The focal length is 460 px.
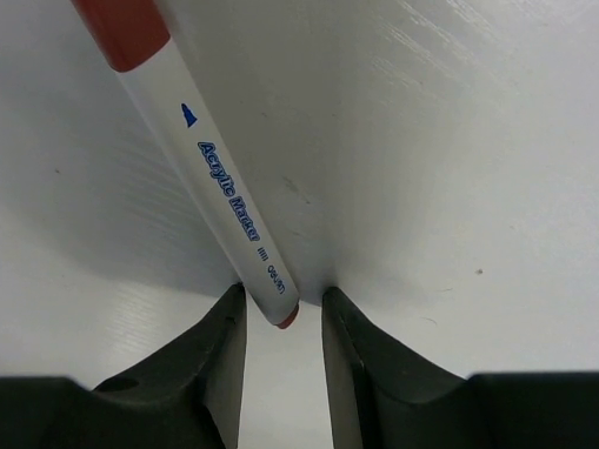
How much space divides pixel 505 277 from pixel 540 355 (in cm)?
5.5

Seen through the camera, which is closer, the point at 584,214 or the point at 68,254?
the point at 584,214

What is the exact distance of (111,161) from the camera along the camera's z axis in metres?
0.109

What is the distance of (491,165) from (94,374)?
180mm

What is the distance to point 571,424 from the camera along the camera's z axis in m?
0.032

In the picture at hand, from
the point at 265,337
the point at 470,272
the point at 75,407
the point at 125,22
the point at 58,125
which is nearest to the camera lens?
the point at 75,407

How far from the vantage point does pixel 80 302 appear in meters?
0.156

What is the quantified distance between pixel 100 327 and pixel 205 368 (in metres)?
0.105

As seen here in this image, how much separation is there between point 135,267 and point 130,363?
0.070m

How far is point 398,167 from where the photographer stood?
0.351ft

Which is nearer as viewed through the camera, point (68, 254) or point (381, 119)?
point (381, 119)

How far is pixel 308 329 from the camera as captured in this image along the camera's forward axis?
0.533 ft

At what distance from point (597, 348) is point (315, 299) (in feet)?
0.343

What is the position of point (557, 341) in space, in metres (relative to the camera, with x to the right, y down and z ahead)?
(0.091, 0.041, 0.163)

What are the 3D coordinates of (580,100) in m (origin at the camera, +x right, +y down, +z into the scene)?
(0.056, -0.025, 0.092)

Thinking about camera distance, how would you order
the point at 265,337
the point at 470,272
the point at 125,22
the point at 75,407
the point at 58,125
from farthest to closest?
the point at 265,337 → the point at 470,272 → the point at 58,125 → the point at 125,22 → the point at 75,407

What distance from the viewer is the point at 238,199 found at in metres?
0.110

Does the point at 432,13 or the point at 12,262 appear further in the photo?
the point at 12,262

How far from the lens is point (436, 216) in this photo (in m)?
0.118

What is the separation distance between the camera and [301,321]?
0.522 feet

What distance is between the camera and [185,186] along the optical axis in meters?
0.107

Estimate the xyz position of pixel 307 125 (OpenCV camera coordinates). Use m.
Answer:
(0.002, -0.021, 0.099)

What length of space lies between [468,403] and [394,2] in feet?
0.223
